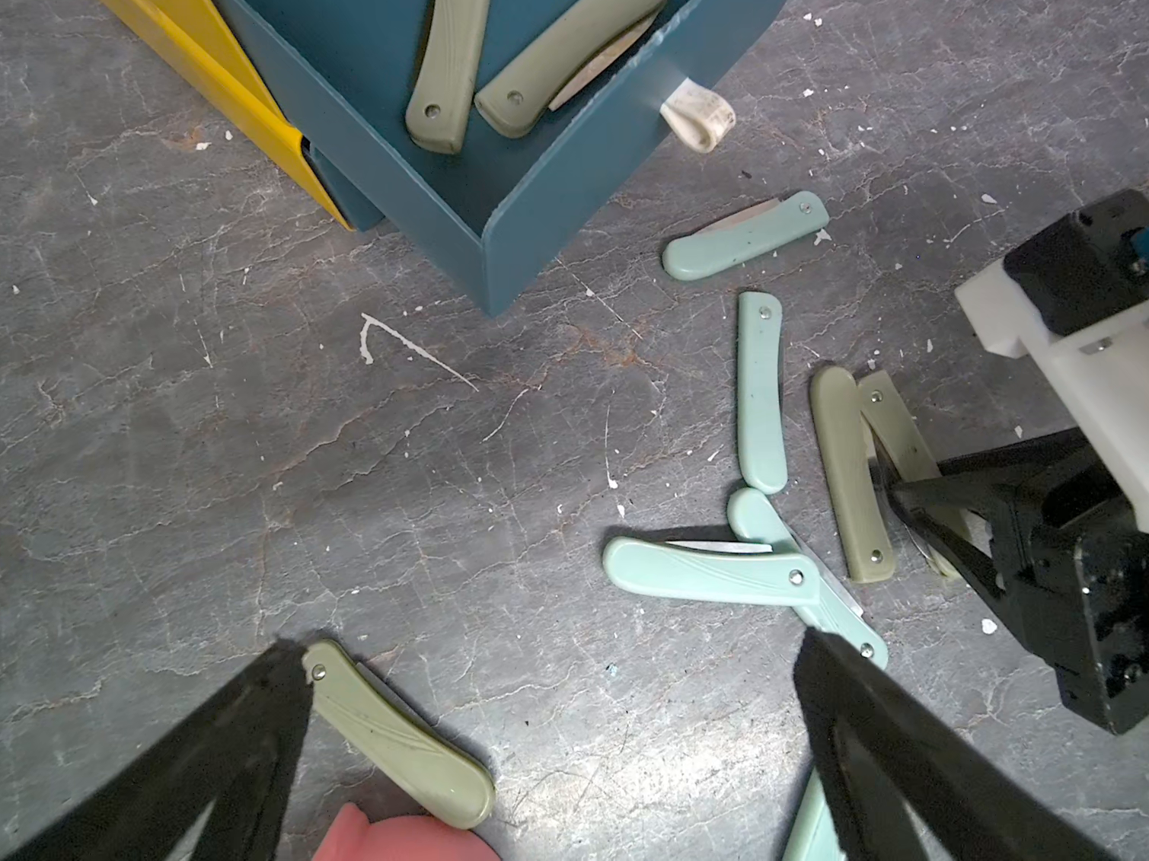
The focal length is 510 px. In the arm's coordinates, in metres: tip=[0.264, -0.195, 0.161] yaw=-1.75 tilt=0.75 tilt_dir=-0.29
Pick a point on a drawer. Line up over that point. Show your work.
Drawer: at (322, 12)
Where the gripper would land: (525, 592)
Error right in the picture ≈ -0.087 m
Error up in the picture ≈ 0.209 m
Picture right, in the arm's axes = (cos(yaw), sin(yaw)) = (cos(-1.75), sin(-1.75)) = (-0.178, -0.984)
Picture up, in the arm's axes = (-sin(yaw), cos(yaw)) = (0.984, -0.178)
Move = error right * picture right + error up * picture up = -0.087 * (-0.178, -0.984) + 0.209 * (0.984, -0.178) = (0.221, 0.048) m
Goal = tip + move = (0.264, -0.195) + (0.221, 0.048) = (0.485, -0.147) m
Length of the move = sqrt(0.221^2 + 0.048^2) = 0.226 m
Lined up to begin with (within 0.02 m)? 0.226 >= 0.02, so no
